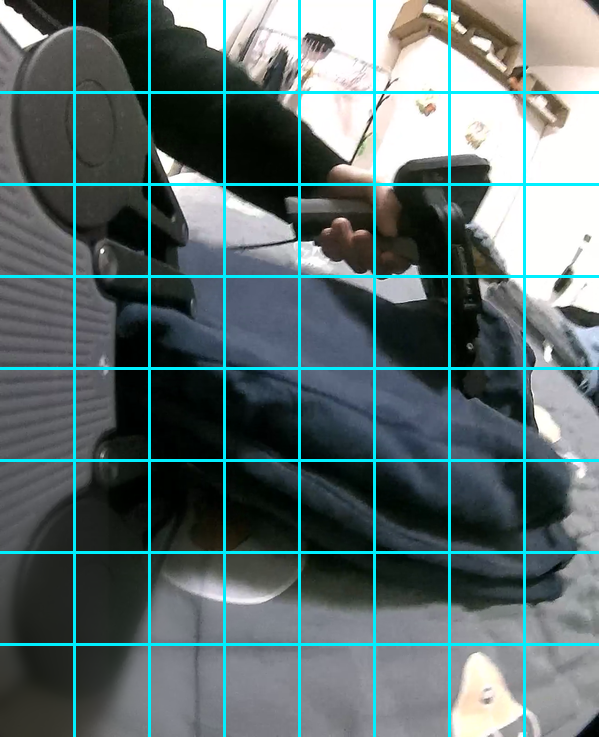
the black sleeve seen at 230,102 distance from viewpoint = 24.0 cm
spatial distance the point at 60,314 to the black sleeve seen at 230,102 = 30.3 cm
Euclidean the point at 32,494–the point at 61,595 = 1.8 cm
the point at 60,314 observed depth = 4.3 cm
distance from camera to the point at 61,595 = 3.6 cm
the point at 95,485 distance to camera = 5.2 cm
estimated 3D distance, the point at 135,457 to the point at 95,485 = 1.2 cm
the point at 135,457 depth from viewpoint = 6.3 cm
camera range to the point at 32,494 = 3.6 cm
